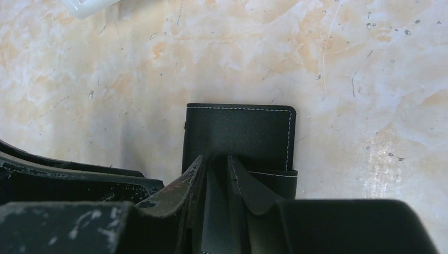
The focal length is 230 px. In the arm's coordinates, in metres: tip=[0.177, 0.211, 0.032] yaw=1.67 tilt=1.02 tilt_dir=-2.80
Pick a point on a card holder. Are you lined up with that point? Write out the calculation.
Card holder: at (238, 129)
Where the gripper would land, going straight down: (225, 159)
Error right in the image ≈ 0.010 m
Error up in the image ≈ 0.021 m
Image right, in the arm's axes = (cos(yaw), sin(yaw)) = (cos(1.67), sin(1.67)) = (-0.099, 0.995)
Image up, in the arm's axes = (-sin(yaw), cos(yaw)) = (-0.995, -0.099)
Move = error right · image right + error up · image up = 0.010 · (-0.099, 0.995) + 0.021 · (-0.995, -0.099) = (-0.022, 0.008) m
New position = tip + move = (0.177, 0.211) + (-0.022, 0.008) = (0.155, 0.219) m
Length of the move = √((-0.022)² + 0.008²) = 0.023 m
Lined up (within 0.02 m)? 0.023 ≥ 0.02, so no
